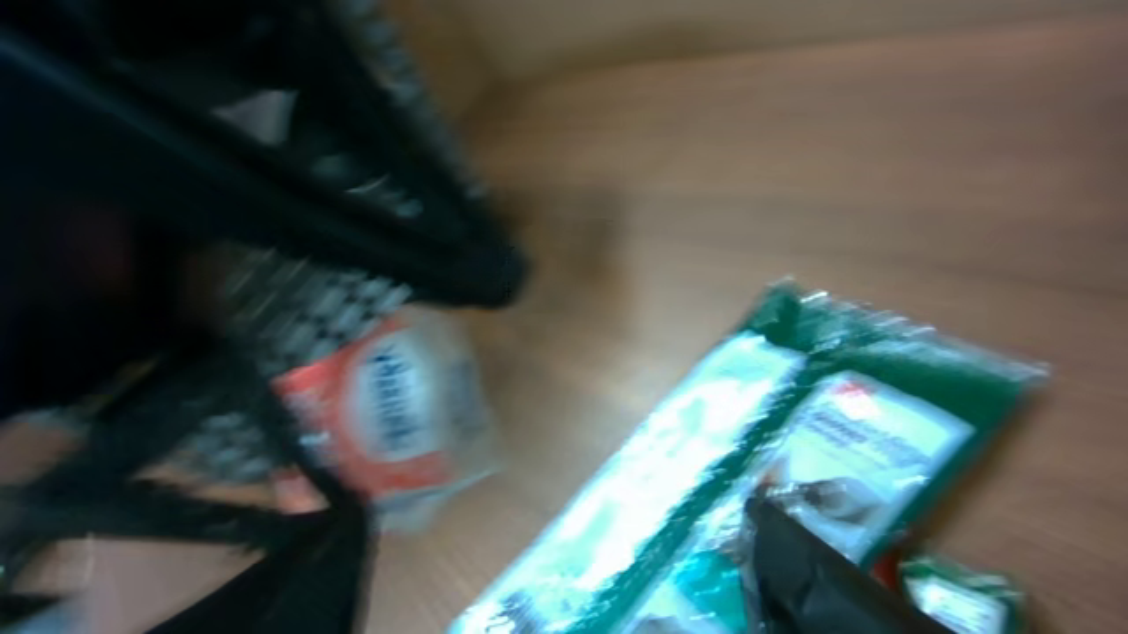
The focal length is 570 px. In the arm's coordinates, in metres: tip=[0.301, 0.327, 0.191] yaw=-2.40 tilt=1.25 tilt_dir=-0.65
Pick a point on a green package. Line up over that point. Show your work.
Green package: pixel (774, 439)
Where the gripper would land: below the picture
Gap right in the picture ≈ 0.022 m
Gap up in the picture ≈ 0.114 m
Picture right, in the arm's axes = (cos(yaw), sin(yaw)) = (cos(-2.40), sin(-2.40)) = (-0.737, -0.675)
Picture up, in the arm's axes = (-sin(yaw), cos(yaw)) = (0.675, -0.737)
Move = gap right × picture right + gap up × picture up = 0.022 × (-0.737, -0.675) + 0.114 × (0.675, -0.737) = (0.061, -0.099) m
Target = tip + move = (0.301, 0.327) + (0.061, -0.099) = (0.362, 0.228) m
Length of the move = √(0.061² + (-0.099)²) = 0.116 m
Lined up to begin with (within 0.02 m)? 0.116 ≥ 0.02, so no
